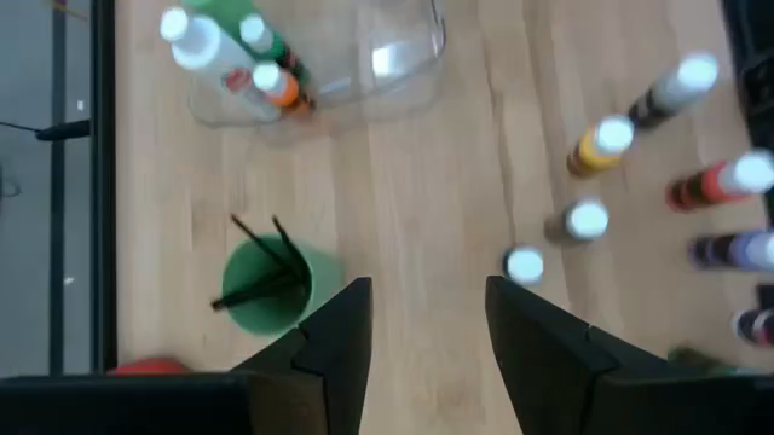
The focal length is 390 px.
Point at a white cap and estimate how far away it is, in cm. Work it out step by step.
Position in the image: (587, 216)
Edges: (587, 199), (587, 238)
Span in the image = 238 − 199 = 39 px
Physical span ≈ 3.2 cm
Depth = focal length × physical span / span in the image = 390 × 3.2 / 39 = 32.0 cm
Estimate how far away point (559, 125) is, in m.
0.42
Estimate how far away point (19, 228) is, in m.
1.59
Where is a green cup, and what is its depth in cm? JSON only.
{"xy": [267, 315], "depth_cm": 34.2}
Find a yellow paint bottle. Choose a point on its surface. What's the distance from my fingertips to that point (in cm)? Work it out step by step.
Where the fingertips would meet: pixel (426, 289), depth ≈ 11.0 cm
Yellow paint bottle: pixel (606, 143), depth ≈ 31.5 cm
Ahead = object depth − fingertip depth = 31.5 − 11.0 = 20.5 cm
Right of the fingertips ≈ 16.5 cm
Down from the fingertips ≈ -8.2 cm
Total distance = √(ahead² + right² + down²) = √(20.5² + 16.5² + (-8.2)²) = 27.6 cm
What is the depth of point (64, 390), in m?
0.04
